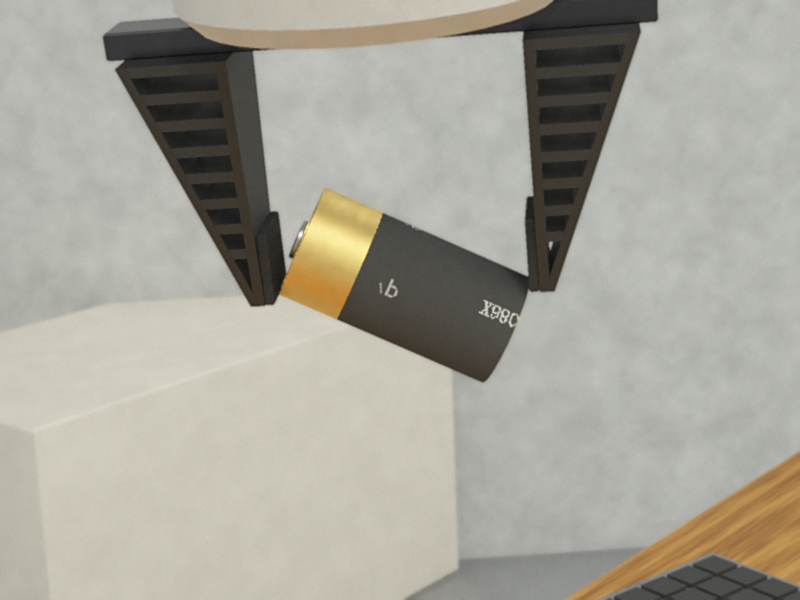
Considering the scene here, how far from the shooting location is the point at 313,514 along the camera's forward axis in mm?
2393

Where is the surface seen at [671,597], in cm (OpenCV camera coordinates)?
(13.2, 14.5, 74.9)

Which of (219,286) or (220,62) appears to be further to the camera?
(219,286)

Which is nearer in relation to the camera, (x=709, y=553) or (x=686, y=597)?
(x=686, y=597)

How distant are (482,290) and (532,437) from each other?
240.5 centimetres

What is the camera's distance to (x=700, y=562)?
78.8cm

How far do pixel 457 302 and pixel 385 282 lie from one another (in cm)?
1.6

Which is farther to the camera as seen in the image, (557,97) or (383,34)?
(557,97)

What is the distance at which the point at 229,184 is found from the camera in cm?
33.7

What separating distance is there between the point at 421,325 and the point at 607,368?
239.3 centimetres

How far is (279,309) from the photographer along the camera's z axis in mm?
2514

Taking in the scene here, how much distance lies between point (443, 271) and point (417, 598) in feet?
7.652

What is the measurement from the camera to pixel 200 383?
7.121 ft

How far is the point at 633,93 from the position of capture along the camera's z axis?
8.476 ft

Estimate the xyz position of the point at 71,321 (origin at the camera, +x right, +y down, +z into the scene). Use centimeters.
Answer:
(-53.2, 3.5, 249.2)

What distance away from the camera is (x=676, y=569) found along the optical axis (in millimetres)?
788

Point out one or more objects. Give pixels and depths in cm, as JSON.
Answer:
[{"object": "battery", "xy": [405, 286], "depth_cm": 33.0}]

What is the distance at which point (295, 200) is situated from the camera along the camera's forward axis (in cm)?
258.4
